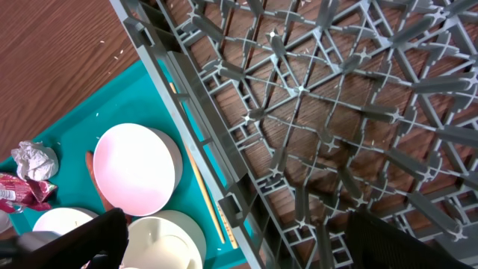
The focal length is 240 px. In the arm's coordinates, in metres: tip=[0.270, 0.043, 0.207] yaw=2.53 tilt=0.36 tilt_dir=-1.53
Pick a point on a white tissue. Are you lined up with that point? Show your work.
White tissue: at (35, 158)
Going straight down, the gripper lands at: (276, 138)
Error right in the image ~ -0.354 m
Error up in the image ~ -0.042 m
Image right, in the arm's axes = (cos(yaw), sin(yaw)) = (cos(2.53), sin(2.53)) = (-0.819, 0.574)
Image up, in the arm's axes = (-sin(yaw), cos(yaw)) = (-0.574, -0.819)
Move = error right * image right + error up * image up = -0.354 * (-0.819, 0.574) + (-0.042) * (-0.574, -0.819) = (0.314, -0.169) m
New position = tip + move = (0.270, 0.043) + (0.314, -0.169) = (0.584, -0.126) m
Distance to move = sqrt(0.314**2 + (-0.169)**2) = 0.357 m
Lined up (within 0.02 m)? 0.357 >= 0.02, so no
